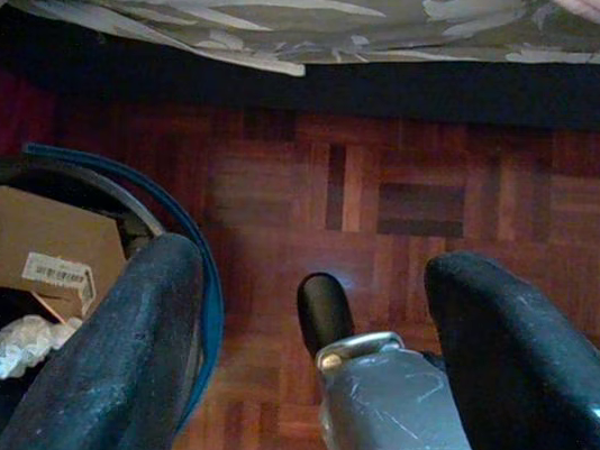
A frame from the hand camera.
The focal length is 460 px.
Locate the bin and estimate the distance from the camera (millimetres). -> (55,223), 456 mm
